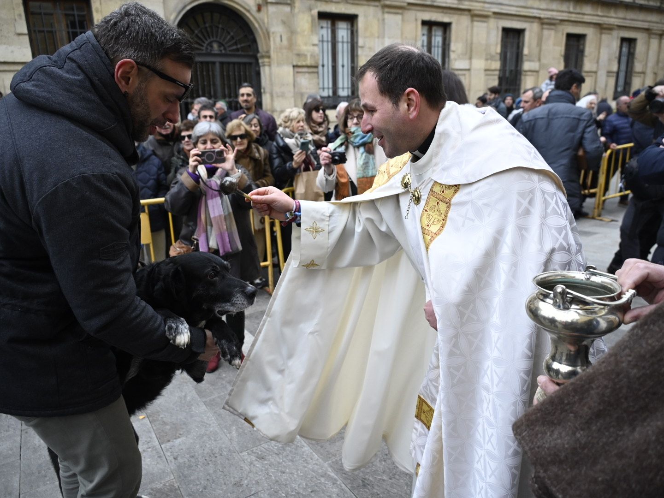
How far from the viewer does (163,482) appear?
9.00 feet

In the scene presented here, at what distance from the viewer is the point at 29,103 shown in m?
1.42

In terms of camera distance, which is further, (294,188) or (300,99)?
(300,99)

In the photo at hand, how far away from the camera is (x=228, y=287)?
222cm

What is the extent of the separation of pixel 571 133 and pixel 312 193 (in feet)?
10.8

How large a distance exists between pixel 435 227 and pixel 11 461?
290 cm

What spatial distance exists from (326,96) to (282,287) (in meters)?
12.4

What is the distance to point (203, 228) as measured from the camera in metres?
4.10

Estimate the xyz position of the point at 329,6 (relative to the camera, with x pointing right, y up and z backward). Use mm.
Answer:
(-54, 6501, -13048)

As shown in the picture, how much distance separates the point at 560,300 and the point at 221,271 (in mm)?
1566

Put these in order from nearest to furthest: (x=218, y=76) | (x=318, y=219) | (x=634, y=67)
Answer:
(x=318, y=219) < (x=218, y=76) < (x=634, y=67)

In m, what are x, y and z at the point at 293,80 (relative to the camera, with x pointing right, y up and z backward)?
(-1.02, 4.48, -12.92)

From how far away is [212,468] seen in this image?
284 centimetres

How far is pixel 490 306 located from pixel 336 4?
13.3m

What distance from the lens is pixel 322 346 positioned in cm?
251

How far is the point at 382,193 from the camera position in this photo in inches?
90.5

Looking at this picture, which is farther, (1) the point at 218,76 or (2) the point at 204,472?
(1) the point at 218,76

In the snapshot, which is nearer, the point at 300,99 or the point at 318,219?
the point at 318,219

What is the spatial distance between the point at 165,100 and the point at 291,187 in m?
3.75

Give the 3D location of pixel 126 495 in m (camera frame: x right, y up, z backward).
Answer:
(-0.77, -0.92, -1.82)

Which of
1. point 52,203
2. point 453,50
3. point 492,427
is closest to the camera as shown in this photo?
point 52,203

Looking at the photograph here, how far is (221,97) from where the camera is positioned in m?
12.7

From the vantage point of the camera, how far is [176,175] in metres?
4.67
